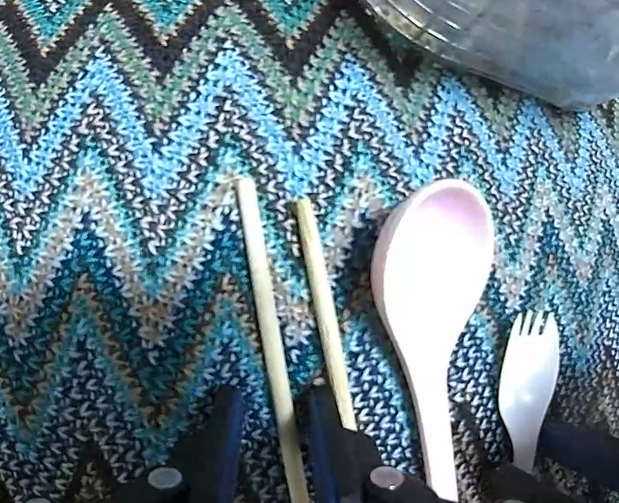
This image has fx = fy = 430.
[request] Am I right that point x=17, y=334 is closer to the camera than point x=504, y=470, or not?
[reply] Yes.
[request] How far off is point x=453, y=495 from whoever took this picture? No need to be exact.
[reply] 12 cm.
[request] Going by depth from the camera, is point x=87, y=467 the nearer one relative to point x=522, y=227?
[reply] Yes.
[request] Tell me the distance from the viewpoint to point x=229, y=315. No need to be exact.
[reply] 12 cm.
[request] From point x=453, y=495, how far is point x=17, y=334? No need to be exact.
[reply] 15 cm.
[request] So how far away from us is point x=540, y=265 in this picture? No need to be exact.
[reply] 15 cm.
